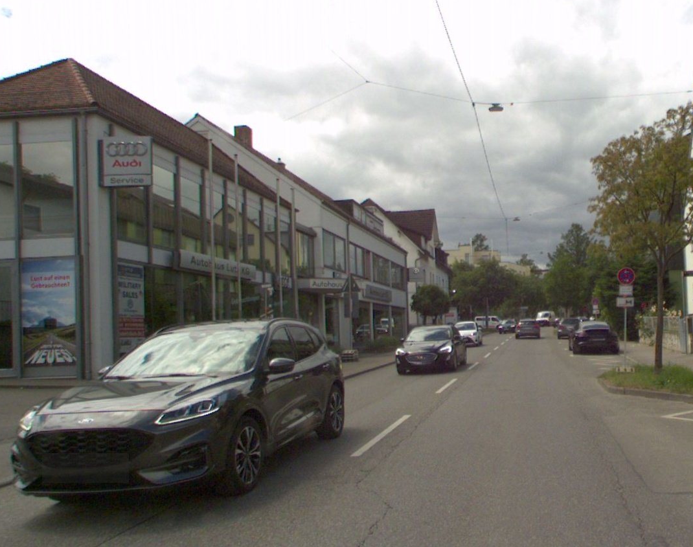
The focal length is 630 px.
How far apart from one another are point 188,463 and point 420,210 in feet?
203

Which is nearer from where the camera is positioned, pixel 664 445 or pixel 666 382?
pixel 664 445

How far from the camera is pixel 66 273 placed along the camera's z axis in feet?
56.7

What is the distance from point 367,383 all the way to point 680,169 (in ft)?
28.9

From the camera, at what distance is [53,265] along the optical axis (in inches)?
684

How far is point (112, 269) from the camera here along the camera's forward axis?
1748 cm

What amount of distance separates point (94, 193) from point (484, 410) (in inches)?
461

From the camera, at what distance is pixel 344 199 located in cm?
4145

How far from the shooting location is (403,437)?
7.90 meters

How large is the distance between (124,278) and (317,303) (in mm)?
15016

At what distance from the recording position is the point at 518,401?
1067 centimetres

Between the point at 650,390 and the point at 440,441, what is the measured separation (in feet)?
18.0

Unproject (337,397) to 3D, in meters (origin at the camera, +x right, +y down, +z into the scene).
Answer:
(-0.04, 1.70, 8.90)

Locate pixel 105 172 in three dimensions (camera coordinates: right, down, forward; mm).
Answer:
(-5461, -2336, 17269)

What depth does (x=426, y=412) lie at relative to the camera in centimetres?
987

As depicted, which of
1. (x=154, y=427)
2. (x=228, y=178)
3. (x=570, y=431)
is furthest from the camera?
(x=228, y=178)

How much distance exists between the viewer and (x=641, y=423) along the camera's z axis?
786cm

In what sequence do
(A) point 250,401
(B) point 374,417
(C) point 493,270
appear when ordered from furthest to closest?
1. (C) point 493,270
2. (B) point 374,417
3. (A) point 250,401

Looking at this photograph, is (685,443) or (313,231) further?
(313,231)

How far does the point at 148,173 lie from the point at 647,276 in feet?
89.7

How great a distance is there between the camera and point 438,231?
221ft

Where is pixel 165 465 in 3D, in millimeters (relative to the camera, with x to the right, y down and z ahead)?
(-1437, 1605, 5735)

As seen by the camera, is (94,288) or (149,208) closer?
(94,288)
